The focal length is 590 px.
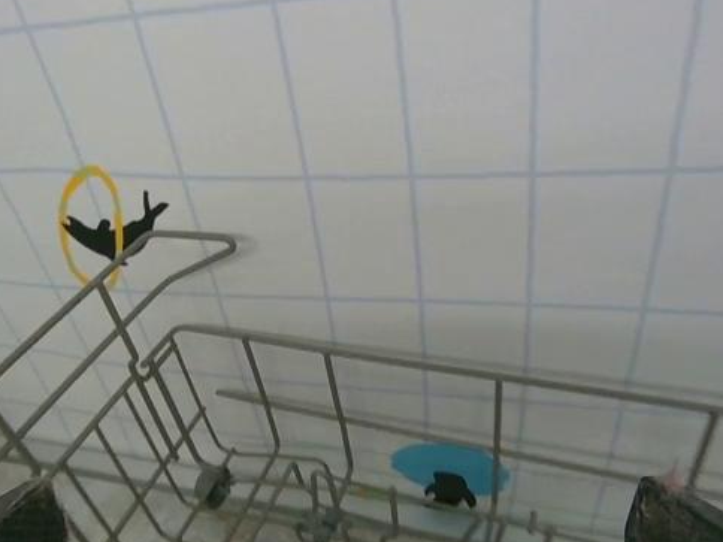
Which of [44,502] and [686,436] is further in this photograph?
[686,436]

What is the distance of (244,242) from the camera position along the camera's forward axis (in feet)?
1.224

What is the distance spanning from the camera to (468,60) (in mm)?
279

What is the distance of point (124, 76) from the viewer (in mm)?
325

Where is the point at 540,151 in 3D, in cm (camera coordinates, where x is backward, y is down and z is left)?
(-29.5, -5.8, -8.7)

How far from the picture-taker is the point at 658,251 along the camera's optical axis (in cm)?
30.9

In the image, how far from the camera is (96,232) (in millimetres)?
399

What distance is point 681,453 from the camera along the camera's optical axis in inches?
15.01

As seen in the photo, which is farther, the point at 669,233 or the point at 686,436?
the point at 686,436

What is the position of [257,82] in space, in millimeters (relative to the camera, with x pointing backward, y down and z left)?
(-309, -99, 55)

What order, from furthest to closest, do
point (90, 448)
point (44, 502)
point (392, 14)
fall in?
point (90, 448) > point (392, 14) > point (44, 502)

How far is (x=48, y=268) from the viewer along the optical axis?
16.99 inches

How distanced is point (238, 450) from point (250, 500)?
65mm

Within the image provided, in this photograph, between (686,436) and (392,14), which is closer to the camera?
(392,14)

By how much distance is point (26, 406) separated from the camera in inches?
21.85

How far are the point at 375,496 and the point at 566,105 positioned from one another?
0.332 metres

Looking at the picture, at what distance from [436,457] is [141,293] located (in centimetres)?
25.5

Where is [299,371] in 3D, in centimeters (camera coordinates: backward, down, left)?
(-42.8, 7.4, 4.6)

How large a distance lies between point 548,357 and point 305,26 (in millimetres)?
237

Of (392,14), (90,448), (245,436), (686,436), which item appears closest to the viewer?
(392,14)

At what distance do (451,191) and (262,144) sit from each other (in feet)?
0.356

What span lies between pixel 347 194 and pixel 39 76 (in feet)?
0.641

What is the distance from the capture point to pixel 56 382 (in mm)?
518
